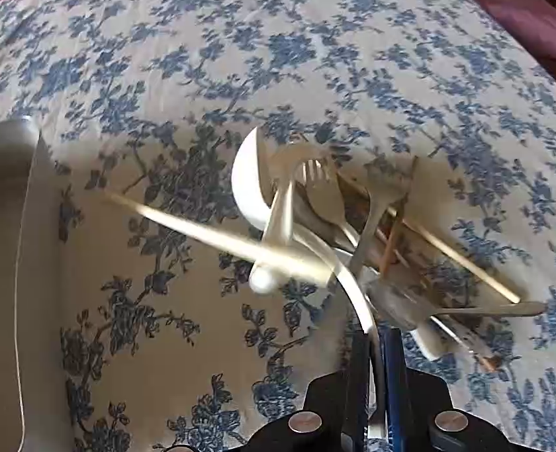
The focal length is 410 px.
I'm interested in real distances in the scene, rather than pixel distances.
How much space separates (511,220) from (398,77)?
183mm

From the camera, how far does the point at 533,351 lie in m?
0.211

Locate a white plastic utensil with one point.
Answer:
(355, 292)

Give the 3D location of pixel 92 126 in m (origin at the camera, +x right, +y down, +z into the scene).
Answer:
(-0.153, -0.079, 0.299)

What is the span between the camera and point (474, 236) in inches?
10.29

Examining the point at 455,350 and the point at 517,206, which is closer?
the point at 455,350

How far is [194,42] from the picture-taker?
1.239 feet

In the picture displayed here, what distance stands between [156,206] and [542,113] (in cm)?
40.3

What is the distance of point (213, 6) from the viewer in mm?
427

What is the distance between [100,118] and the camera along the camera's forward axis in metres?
0.304

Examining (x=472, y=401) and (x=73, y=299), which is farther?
(x=73, y=299)

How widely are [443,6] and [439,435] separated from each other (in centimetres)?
61.7

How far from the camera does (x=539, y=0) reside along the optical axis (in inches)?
38.19

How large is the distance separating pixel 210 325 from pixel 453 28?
0.489 meters

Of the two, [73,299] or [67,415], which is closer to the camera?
[67,415]

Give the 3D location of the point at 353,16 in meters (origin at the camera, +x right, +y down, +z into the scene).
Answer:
(0.080, -0.256, 0.444)

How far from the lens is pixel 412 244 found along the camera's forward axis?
0.253 meters

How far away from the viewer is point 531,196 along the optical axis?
0.959 feet
